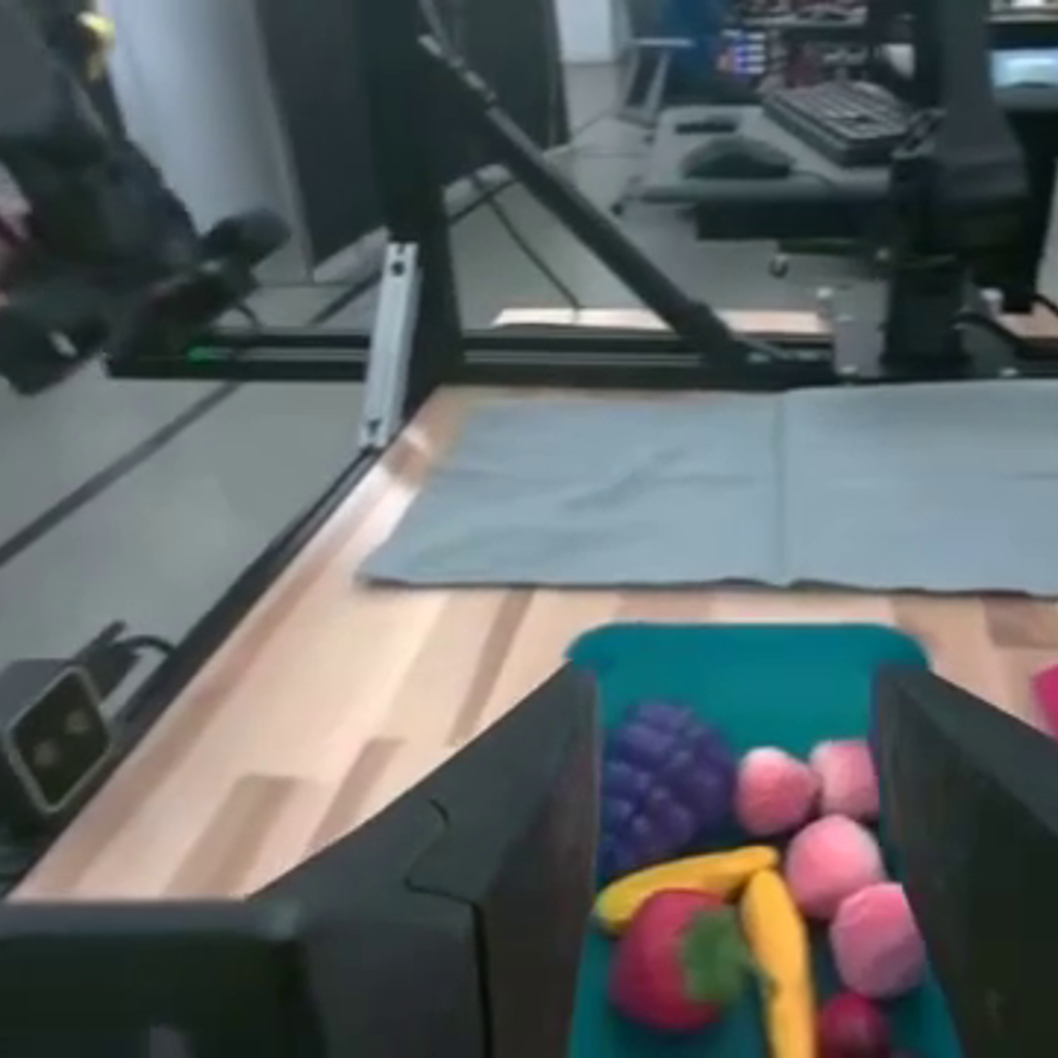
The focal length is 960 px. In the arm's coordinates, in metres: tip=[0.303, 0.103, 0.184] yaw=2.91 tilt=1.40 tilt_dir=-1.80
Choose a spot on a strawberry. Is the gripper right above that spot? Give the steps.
Strawberry: at (686, 965)
Going straight down, the gripper lands: below the image
Error right in the image ~ 0.001 m
Error up in the image ~ 0.083 m
Image right, in the arm's axes = (cos(yaw), sin(yaw)) = (cos(2.91), sin(2.91)) = (-0.973, 0.230)
Image up, in the arm's axes = (-sin(yaw), cos(yaw)) = (-0.230, -0.973)
Move = error right * image right + error up * image up = 0.001 * (-0.973, 0.230) + 0.083 * (-0.230, -0.973) = (-0.020, -0.081) m
New position = tip + move = (0.303, 0.103) + (-0.020, -0.081) = (0.283, 0.022) m
Length of the move = sqrt((-0.020)**2 + (-0.081)**2) = 0.083 m
Lined up (within 0.02 m)? 0.083 >= 0.02, so no
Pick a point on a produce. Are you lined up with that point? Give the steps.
Produce: at (712, 871)
Going straight down, the gripper lands: below the image
Error right in the image ~ 0.011 m
Error up in the image ~ 0.130 m
Image right, in the arm's axes = (cos(yaw), sin(yaw)) = (cos(2.91), sin(2.91)) = (-0.973, 0.230)
Image up, in the arm's axes = (-sin(yaw), cos(yaw)) = (-0.230, -0.973)
Move = error right * image right + error up * image up = 0.011 * (-0.973, 0.230) + 0.130 * (-0.230, -0.973) = (-0.041, -0.124) m
New position = tip + move = (0.303, 0.103) + (-0.041, -0.124) = (0.262, -0.021) m
Length of the move = sqrt((-0.041)**2 + (-0.124)**2) = 0.131 m
Lined up (within 0.02 m)? 0.131 >= 0.02, so no
